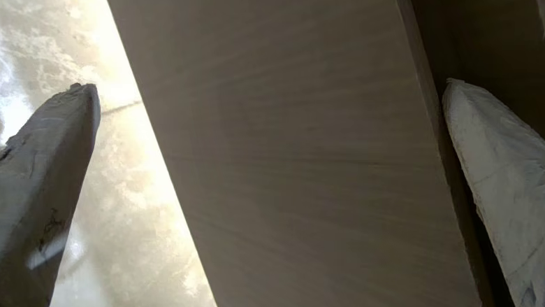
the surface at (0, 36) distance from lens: 455 millimetres
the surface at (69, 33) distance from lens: 489 millimetres
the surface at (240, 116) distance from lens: 208 millimetres
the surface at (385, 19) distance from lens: 123 millimetres
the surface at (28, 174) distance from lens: 90 millimetres
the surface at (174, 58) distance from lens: 244 millimetres
